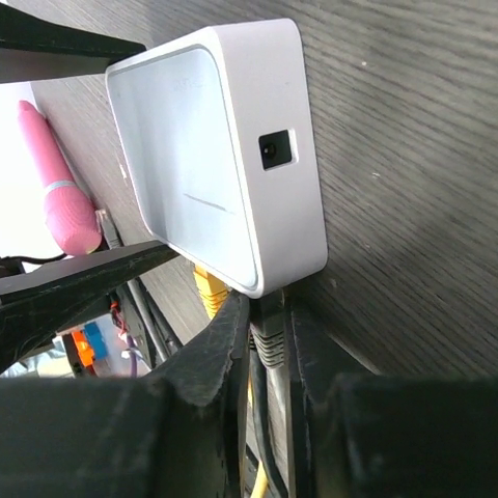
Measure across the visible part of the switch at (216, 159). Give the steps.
Physical size ≈ 6.9 cm
Endpoints: (199, 31), (234, 289)
Apparent size = √((234 − 199)² + (289 − 31)²) = 260 px
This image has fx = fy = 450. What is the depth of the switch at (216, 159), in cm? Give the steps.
Depth = focal length × physical size ÷ apparent size = 450 × 6.9 ÷ 260 = 11.9 cm
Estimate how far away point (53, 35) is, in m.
0.14
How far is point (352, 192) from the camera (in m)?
0.11
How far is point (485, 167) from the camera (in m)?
0.08
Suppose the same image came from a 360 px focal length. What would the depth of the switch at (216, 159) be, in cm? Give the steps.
Depth = focal length × physical size ÷ apparent size = 360 × 6.9 ÷ 260 = 9.6 cm
